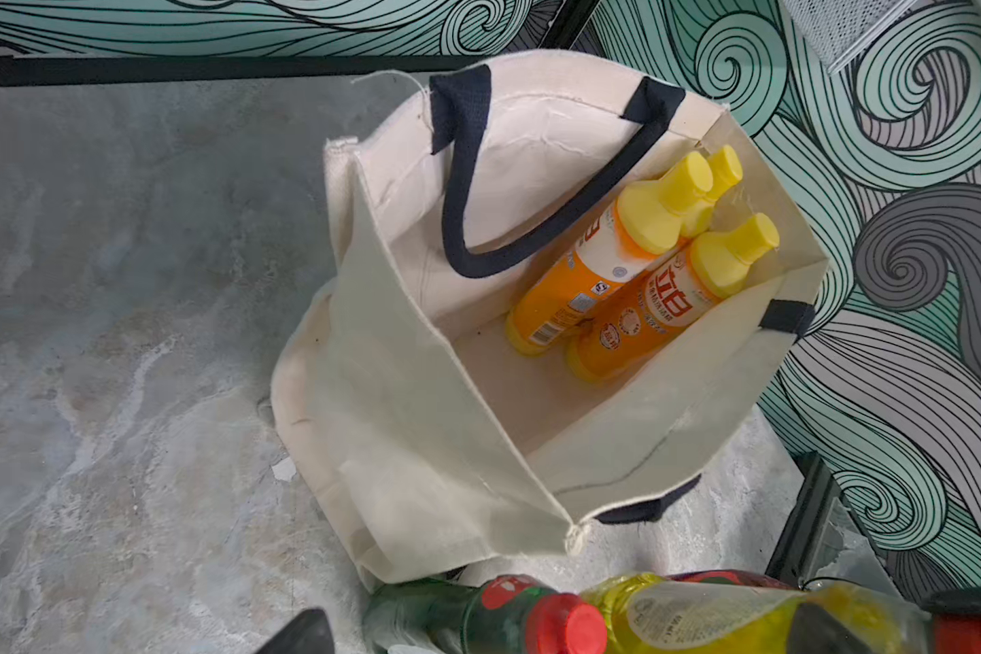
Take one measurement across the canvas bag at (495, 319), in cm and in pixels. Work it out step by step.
True size ≈ 40.5 cm
Opposite edges: (287, 448), (760, 156)
Size in pixels = sqrt((760 - 287)^2 + (448 - 156)^2) = 556 px
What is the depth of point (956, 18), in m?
0.465
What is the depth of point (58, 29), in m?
0.343
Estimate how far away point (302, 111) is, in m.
0.436
